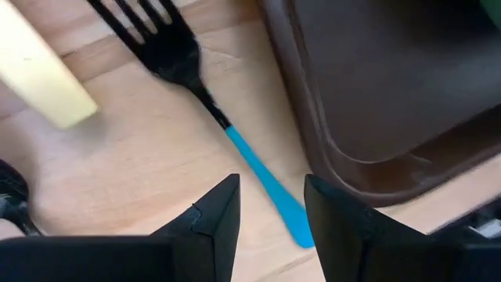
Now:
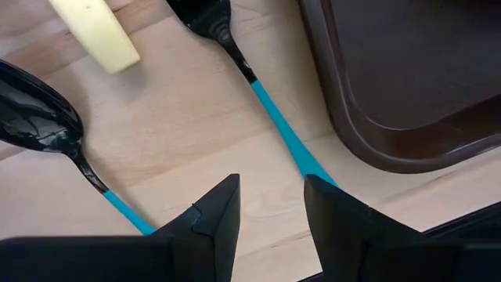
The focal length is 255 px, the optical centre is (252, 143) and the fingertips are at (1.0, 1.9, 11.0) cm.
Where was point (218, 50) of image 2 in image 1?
[187, 96]
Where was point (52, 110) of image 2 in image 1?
out of view
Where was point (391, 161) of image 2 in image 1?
[366, 197]
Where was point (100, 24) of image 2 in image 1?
[45, 76]
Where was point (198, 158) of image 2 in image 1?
[169, 207]
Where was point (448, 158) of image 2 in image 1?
[417, 189]
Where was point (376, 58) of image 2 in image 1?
[349, 95]
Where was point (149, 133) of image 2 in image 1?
[112, 186]
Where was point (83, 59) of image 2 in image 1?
[24, 112]
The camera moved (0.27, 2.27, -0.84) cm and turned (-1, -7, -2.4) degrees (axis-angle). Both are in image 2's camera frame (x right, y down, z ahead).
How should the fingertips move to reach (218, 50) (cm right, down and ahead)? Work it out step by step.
Match in image 1: (187, 96)
Lens distortion: small
Without the rotation = (187, 96) rotated by (1, 7, 2.4) degrees = (221, 91)
Shift in y = 91 - 50 = 41 px
Pixels from centre = 91 - 143 = -52 px
Depth = (focal length * move down - pixels from centre * move ahead) / shift = (255 * 2.27 - (-52) * (-0.84)) / 41 = (578.85 - 43.68) / 41 = 535.17 / 41 = 13.1 cm
Right of the camera = (x - centre x) * depth / focal length = (218 - 252) * 13.1 / 255 = -1.7 cm
Down from the camera = (y - centre y) * depth / focal length = (50 - 143) * 13.1 / 255 = -4.8 cm
From the fingertips = (right, down, depth) - fingertips = (-1.7, -4.8, 13.1) - (1.0, 1.9, 11.0) = (-2.7, -6.7, 2.1) cm
Between the fingers? no
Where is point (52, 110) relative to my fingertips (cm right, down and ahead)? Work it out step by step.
Match in image 1: out of view, so can't triangulate
Estimated depth ~ 12.6 cm
Right of the camera ~ -10.1 cm
Down from the camera ~ -1.6 cm
From the fingertips = (right, down, depth) - fingertips = (-10.1, -1.6, 12.6) - (1.0, 1.9, 11.0) = (-11.1, -3.5, 1.6) cm
Between the fingers? no
